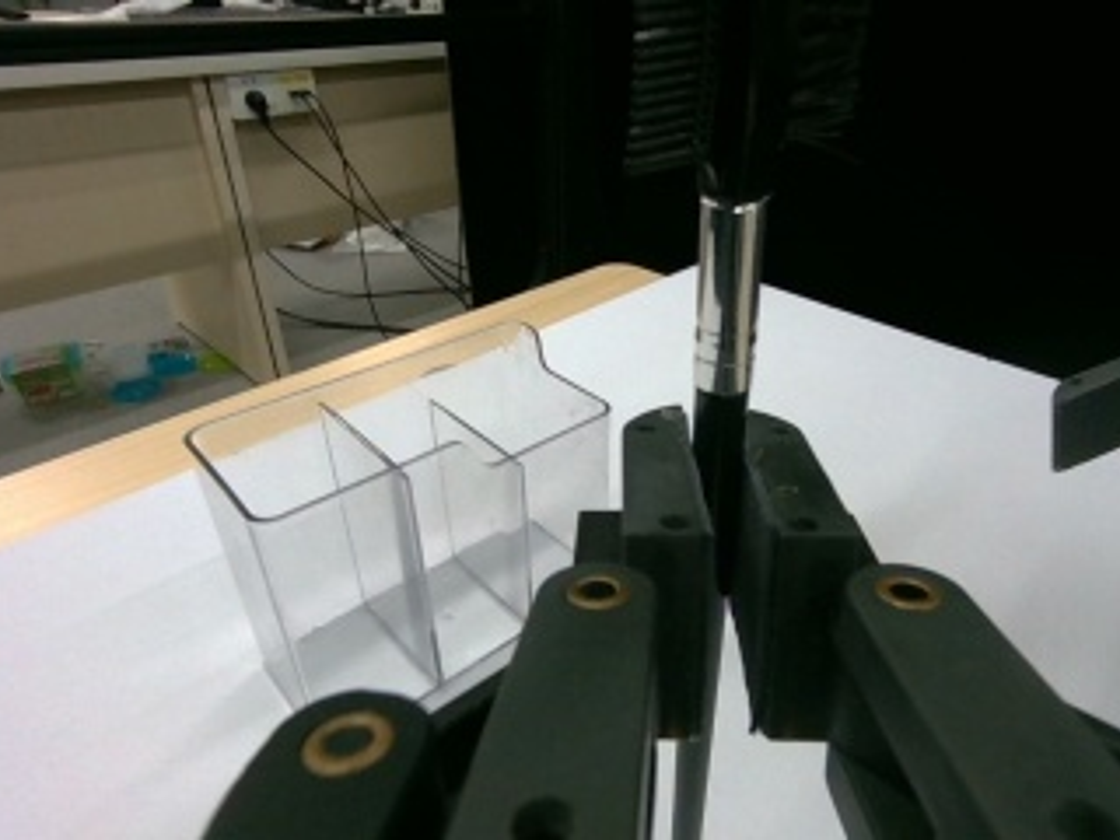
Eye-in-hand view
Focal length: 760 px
Q: Depth reading at the silver ferrule located at (729, 218)? Tell me briefly.
A: The silver ferrule located at (729, 218) sits 8.4 cm from the camera.
Q: What is the longest measurement of the silver ferrule located at (729, 218)? Tell me briefly.
A: End to end, the silver ferrule located at (729, 218) spans about 2.2 cm.
